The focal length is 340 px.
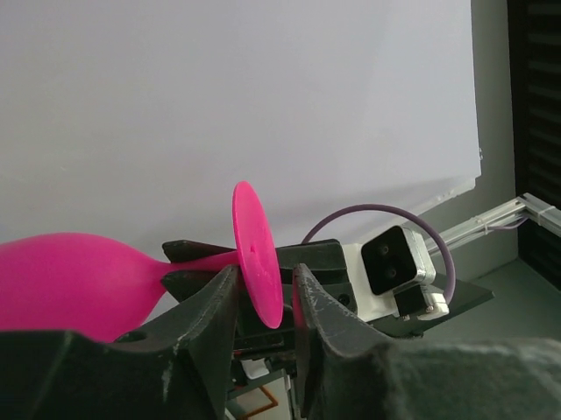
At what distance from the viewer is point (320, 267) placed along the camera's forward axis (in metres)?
0.224

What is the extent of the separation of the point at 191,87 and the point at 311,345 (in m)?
0.539

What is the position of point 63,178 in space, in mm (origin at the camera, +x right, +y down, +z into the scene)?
(-357, -57, 545)

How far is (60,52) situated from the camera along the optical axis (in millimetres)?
464

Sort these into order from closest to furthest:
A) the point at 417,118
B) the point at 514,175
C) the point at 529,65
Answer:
the point at 417,118
the point at 529,65
the point at 514,175

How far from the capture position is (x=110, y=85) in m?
0.498

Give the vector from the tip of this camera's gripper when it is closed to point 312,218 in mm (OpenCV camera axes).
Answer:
(67, -14, 583)

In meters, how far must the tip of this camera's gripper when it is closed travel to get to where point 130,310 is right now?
0.078

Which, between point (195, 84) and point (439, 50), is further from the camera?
point (439, 50)

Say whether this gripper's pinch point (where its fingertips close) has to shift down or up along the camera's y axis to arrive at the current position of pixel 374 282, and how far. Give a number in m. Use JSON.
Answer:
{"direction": "down", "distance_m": 0.026}

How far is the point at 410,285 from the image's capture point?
233mm

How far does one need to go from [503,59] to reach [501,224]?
1.871m

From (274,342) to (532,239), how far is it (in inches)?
128.74

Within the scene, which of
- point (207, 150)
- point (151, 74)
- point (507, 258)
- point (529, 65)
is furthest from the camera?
point (507, 258)

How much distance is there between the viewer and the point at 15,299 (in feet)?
0.505

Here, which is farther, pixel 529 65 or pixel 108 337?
pixel 529 65

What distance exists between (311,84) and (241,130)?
14.4 cm

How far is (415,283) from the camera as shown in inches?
9.12

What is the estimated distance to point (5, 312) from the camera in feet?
0.498

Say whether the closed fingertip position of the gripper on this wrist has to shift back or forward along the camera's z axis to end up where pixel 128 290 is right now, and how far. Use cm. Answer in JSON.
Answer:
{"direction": "forward", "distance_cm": 2.3}

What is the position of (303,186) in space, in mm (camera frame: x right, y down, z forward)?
(37, -53, 685)

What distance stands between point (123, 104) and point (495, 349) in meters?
0.580

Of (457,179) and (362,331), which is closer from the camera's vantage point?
(362,331)

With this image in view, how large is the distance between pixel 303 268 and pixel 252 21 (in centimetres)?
48.9

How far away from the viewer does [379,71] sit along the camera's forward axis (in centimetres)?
60.6

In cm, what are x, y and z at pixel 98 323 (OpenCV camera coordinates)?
(-9.0, 5.4, 16.4)

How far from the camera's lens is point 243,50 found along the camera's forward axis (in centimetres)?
52.6
